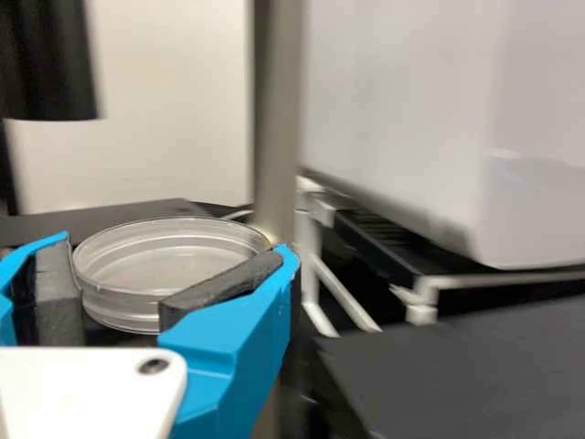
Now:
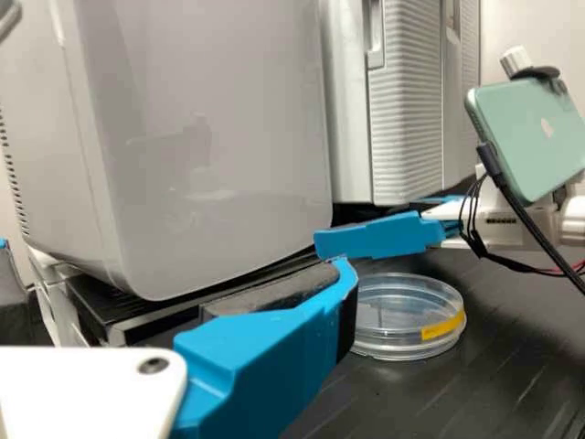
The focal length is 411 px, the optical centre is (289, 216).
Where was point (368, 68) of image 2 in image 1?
out of view
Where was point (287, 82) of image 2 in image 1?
out of view
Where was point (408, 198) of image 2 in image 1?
out of view
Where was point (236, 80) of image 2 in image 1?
out of view
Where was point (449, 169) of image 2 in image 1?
out of view
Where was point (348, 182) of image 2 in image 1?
out of view
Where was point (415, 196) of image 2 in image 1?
out of view
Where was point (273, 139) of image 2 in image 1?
out of view
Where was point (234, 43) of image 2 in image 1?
out of view
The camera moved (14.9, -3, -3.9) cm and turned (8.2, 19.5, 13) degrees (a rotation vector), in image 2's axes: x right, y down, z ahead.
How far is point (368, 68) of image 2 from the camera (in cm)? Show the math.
Same point in image 1: out of view, so can't triangulate
Depth by eye ≈ 45.3 cm
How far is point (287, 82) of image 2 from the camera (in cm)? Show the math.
Same point in image 1: out of view, so can't triangulate
Depth by eye ≈ 41.6 cm
